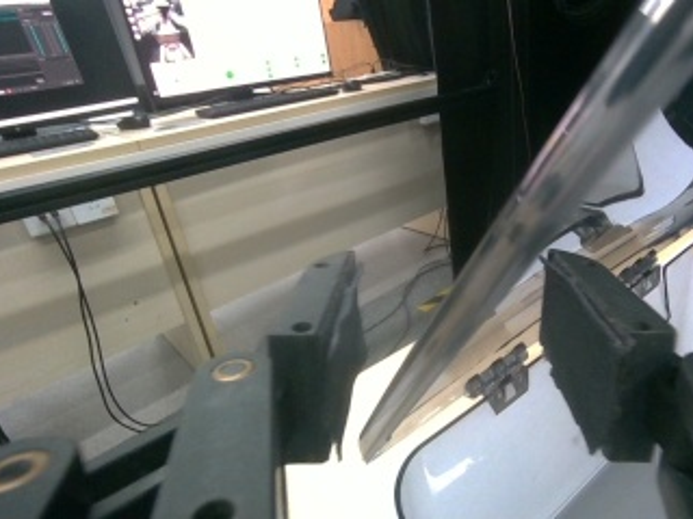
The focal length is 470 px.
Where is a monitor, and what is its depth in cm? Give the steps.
Pixel: (215, 48)
Opposite edges: (131, 55), (328, 55)
Size in pixels = 328 − 131 = 197 px
Actual size ≈ 60.4 cm
Distance = focal length × actual size ÷ size in pixels = 470 × 60.4 ÷ 197 = 144.1 cm
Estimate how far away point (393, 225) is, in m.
1.68
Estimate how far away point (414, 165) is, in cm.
165.8
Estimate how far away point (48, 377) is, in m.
1.08
